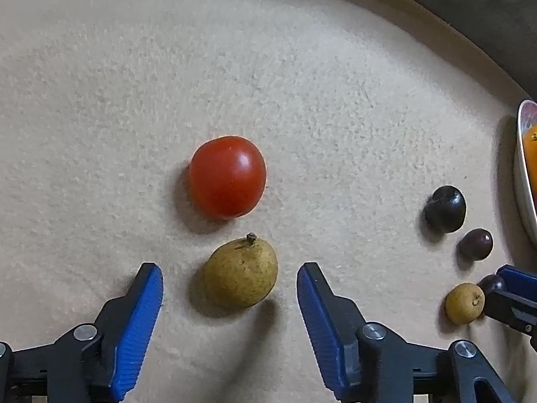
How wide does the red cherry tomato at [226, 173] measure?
3.0 centimetres
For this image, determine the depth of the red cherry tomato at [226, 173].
12.1 centimetres
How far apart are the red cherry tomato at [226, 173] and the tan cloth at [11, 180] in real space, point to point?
9.5 centimetres
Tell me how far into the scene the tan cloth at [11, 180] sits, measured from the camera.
11.8 centimetres
